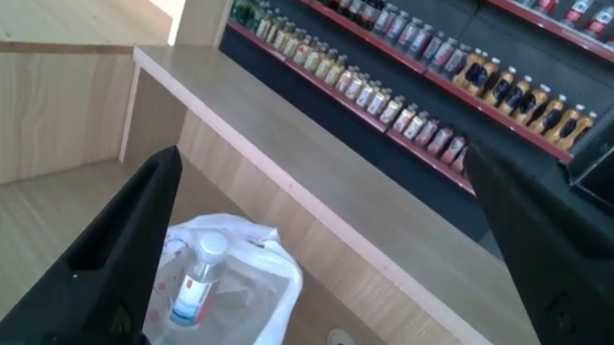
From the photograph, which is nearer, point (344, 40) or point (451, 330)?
point (451, 330)

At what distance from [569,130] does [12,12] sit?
1.876 meters

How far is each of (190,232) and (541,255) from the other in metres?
0.425

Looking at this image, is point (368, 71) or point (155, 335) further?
point (368, 71)

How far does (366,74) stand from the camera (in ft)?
6.451

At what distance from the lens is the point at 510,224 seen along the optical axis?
9.8cm

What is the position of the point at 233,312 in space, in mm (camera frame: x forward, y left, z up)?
(554, 116, -217)

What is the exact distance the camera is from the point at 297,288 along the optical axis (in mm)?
471

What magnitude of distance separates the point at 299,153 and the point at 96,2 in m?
0.507

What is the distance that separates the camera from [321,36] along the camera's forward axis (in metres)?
2.100

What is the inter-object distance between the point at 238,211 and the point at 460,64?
1.421 m

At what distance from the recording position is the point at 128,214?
3.47 inches

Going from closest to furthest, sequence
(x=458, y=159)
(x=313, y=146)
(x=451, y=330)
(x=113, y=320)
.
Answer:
(x=113, y=320)
(x=451, y=330)
(x=313, y=146)
(x=458, y=159)

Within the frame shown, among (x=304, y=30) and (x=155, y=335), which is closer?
(x=155, y=335)

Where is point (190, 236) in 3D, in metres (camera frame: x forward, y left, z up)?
(0.455, 0.151, -0.082)

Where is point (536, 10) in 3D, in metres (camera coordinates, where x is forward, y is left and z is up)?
(1.531, -0.948, 0.670)

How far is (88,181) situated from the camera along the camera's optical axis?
0.631m

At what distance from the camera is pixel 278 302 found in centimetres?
51.0

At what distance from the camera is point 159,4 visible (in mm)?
797

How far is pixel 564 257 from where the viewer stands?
0.078 meters

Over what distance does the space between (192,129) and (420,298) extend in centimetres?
55.8

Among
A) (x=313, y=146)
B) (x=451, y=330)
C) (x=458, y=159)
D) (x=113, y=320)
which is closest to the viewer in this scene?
(x=113, y=320)

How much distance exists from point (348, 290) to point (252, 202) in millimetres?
250
